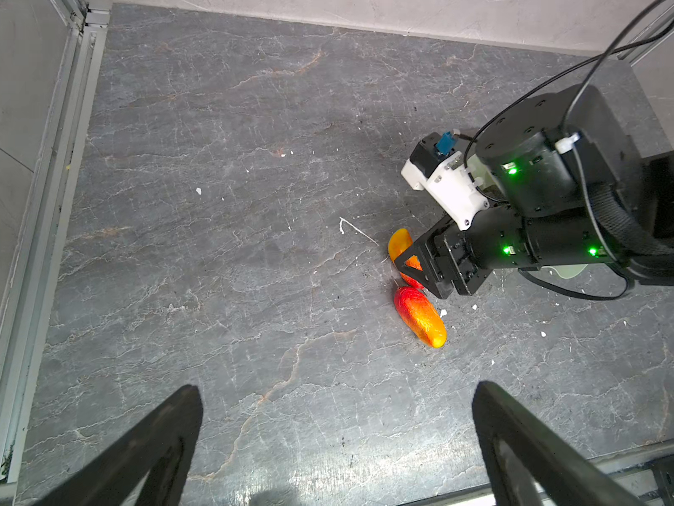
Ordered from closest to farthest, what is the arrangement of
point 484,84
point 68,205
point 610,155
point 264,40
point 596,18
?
point 610,155, point 68,205, point 264,40, point 484,84, point 596,18

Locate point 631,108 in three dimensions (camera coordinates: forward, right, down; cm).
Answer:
(60.0, 63.8, -29.3)

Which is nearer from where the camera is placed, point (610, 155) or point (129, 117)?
point (610, 155)

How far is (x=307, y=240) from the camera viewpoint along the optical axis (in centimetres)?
39.3

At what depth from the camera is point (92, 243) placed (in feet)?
1.136

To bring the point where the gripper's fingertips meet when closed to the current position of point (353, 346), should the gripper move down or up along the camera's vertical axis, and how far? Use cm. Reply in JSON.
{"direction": "down", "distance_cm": 6.4}

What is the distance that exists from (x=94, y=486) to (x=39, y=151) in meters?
0.517

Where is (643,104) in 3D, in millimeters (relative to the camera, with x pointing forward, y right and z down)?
(612, 676, -306)

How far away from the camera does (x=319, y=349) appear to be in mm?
360

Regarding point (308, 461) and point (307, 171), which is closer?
point (308, 461)

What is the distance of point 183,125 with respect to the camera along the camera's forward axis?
40.5cm

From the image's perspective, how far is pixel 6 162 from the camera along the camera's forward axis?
354mm

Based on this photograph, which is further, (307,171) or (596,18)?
(596,18)

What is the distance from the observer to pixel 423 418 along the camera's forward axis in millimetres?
360

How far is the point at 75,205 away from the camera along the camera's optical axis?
354 mm

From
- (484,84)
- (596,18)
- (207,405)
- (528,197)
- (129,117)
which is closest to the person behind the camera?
(528,197)

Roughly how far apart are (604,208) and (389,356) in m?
0.267

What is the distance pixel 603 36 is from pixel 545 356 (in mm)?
712

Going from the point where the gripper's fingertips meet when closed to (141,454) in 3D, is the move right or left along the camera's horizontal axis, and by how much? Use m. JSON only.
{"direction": "left", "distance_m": 0.050}

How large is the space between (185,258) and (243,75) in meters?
0.286

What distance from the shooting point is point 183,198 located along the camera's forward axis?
378 millimetres

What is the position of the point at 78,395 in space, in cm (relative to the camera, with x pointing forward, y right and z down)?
(30.7, -27.6, 14.2)

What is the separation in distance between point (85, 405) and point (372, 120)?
0.510 m

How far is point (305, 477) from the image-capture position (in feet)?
1.058

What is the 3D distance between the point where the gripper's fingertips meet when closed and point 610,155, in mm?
205

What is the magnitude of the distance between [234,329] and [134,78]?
0.377m

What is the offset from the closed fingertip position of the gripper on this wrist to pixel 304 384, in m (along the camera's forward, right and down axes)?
(0.250, -0.040, 0.100)
